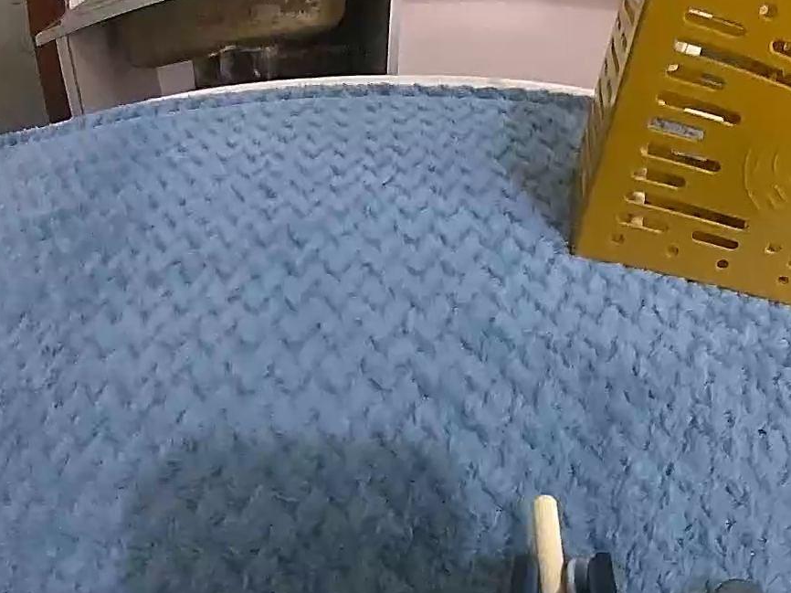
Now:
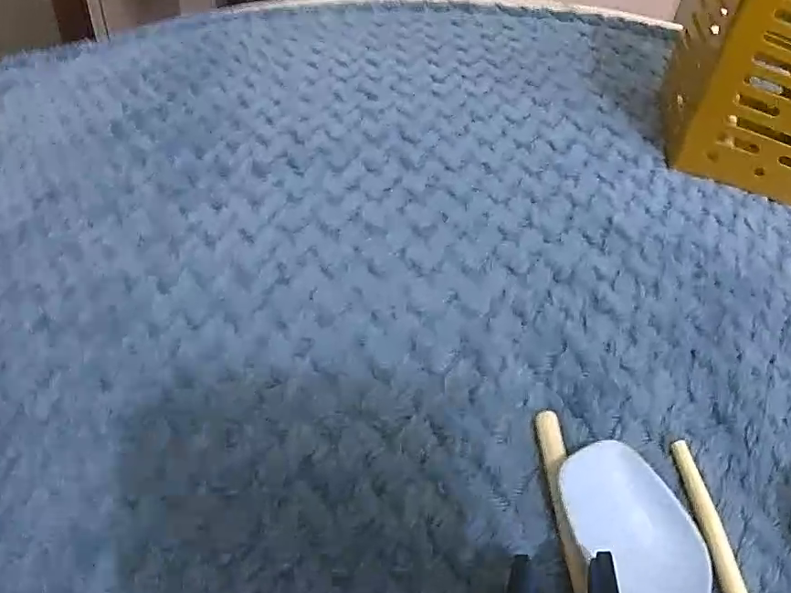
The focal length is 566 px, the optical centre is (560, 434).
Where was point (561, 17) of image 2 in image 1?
[481, 94]
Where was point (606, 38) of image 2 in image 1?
[525, 114]
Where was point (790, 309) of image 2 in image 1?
[697, 407]
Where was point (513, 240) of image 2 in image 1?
[382, 351]
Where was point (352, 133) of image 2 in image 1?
[243, 236]
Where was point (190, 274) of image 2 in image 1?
[81, 388]
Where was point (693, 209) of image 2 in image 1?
[592, 301]
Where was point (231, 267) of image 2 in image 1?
[115, 384]
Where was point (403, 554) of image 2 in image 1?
out of view
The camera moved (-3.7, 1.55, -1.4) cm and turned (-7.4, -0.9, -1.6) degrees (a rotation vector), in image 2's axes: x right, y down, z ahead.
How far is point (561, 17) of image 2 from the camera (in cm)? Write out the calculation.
Match in image 1: (481, 94)
Lens distortion: too large to triangulate
Estimated depth ~ 27.7 cm
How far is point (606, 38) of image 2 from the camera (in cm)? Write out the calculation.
Match in image 1: (525, 114)
Lens distortion: too large to triangulate
Estimated depth ~ 27.4 cm
